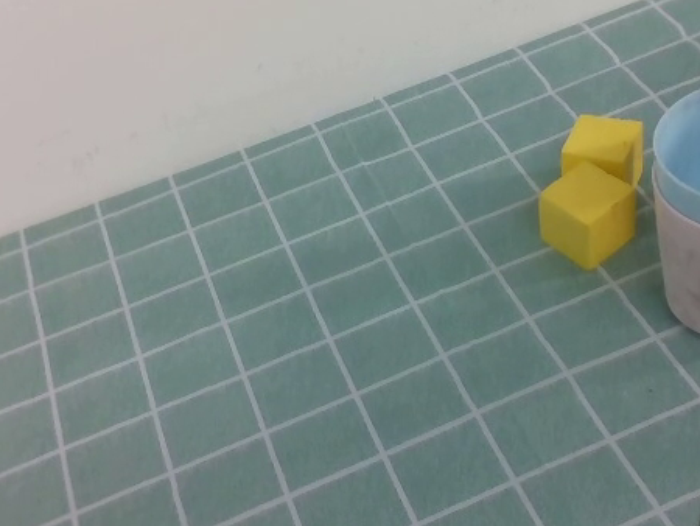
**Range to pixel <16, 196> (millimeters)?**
606 millimeters

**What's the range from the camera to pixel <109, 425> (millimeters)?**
489 millimeters

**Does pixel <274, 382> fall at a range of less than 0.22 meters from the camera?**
No

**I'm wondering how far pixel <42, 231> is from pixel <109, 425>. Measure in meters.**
0.175 meters

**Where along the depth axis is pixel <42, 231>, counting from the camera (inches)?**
24.1 inches

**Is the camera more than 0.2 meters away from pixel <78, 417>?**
Yes

